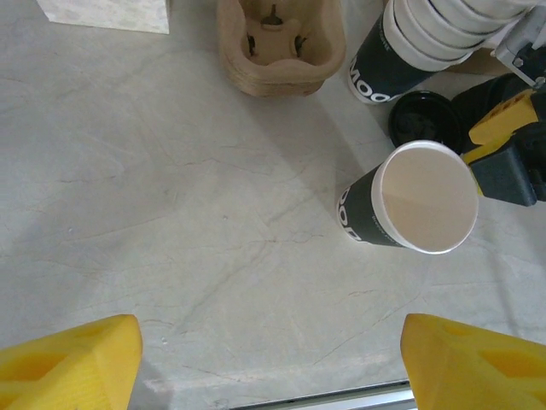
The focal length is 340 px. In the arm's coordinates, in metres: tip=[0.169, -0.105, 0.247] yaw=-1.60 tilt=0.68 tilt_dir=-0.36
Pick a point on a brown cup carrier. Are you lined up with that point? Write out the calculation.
Brown cup carrier: at (281, 47)
Where the gripper would land if lowered straight down: (206, 288)
Gap right in the picture: about 0.063 m
Gap up in the picture: about 0.230 m
Picture right, in the arm's axes = (cos(yaw), sin(yaw)) = (cos(-1.60), sin(-1.60)) = (-0.029, -1.000)
Picture up, in the arm's axes = (-sin(yaw), cos(yaw)) = (1.000, -0.029)
Move = gap right * picture right + gap up * picture up = 0.063 * (-0.029, -1.000) + 0.230 * (1.000, -0.029) = (0.228, -0.070) m
Target = tip + move = (0.169, -0.105) + (0.228, -0.070) = (0.397, -0.175) m
Length of the move = sqrt(0.228^2 + (-0.070)^2) = 0.239 m
Lined up (within 0.02 m)? 0.239 >= 0.02, so no
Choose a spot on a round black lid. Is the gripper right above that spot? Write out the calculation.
Round black lid: at (423, 114)
Where the gripper would land if lowered straight down: (206, 288)
Gap right in the picture: about 0.242 m
Gap up in the picture: about 0.192 m
Picture right, in the arm's axes = (cos(yaw), sin(yaw)) = (cos(-1.60), sin(-1.60)) = (-0.029, -1.000)
Picture up, in the arm's axes = (-sin(yaw), cos(yaw)) = (1.000, -0.029)
Move = gap right * picture right + gap up * picture up = 0.242 * (-0.029, -1.000) + 0.192 * (1.000, -0.029) = (0.185, -0.248) m
Target = tip + move = (0.169, -0.105) + (0.185, -0.248) = (0.354, -0.353) m
Length of the move = sqrt(0.185^2 + (-0.248)^2) = 0.309 m
Lined up (within 0.02 m)? 0.309 >= 0.02, so no
